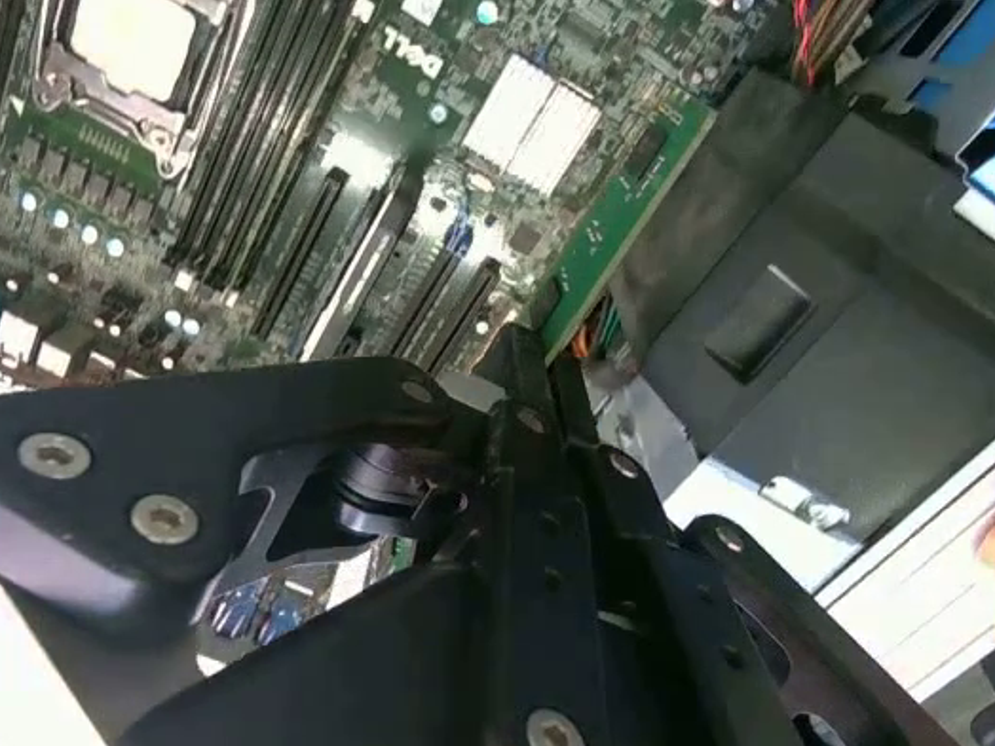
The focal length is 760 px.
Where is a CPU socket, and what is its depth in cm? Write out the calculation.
Location: (145, 37)
Opposite edges: (40, 48), (227, 72)
Apparent size = √((227 − 40)² + (72 − 48)²) = 189 px
True size ≈ 7.8 cm
Depth = focal length × true size ÷ apparent size = 760 × 7.8 ÷ 189 = 31.4 cm
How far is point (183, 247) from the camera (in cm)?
34.8
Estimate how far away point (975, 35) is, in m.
0.212
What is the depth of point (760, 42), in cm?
29.8
